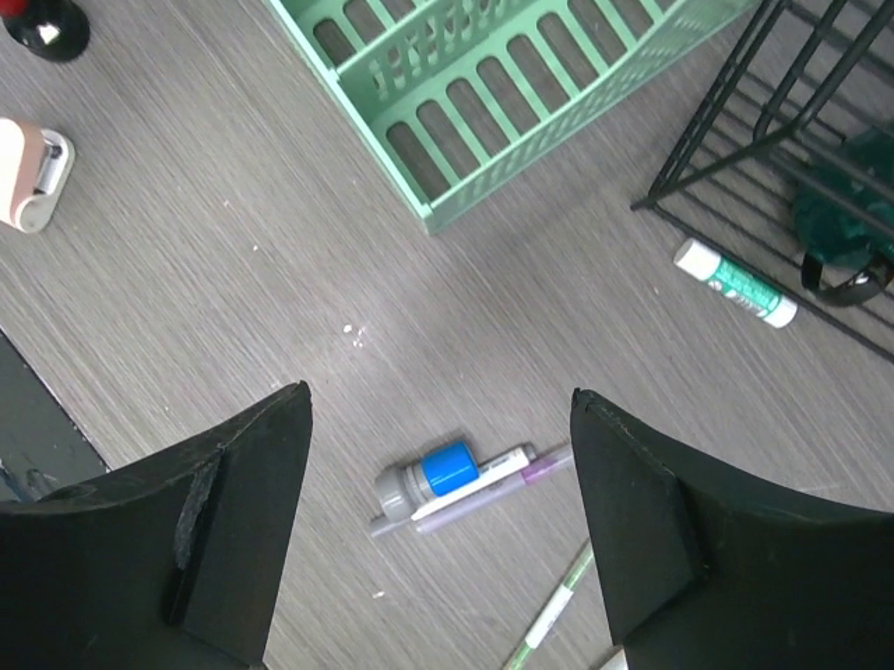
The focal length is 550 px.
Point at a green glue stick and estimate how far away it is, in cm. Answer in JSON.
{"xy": [696, 258], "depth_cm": 34.2}
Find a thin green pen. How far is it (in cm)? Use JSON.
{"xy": [556, 603], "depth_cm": 36.9}
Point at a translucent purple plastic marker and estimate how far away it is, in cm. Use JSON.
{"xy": [560, 457], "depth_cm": 36.2}
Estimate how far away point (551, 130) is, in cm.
29.2
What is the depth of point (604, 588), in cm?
11.7
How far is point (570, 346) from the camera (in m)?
0.363
